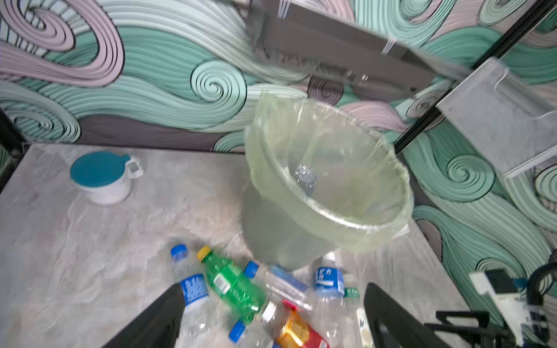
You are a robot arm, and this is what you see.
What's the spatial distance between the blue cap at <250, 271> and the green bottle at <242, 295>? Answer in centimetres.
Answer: 4.9 cm
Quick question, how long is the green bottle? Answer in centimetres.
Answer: 15.9 cm
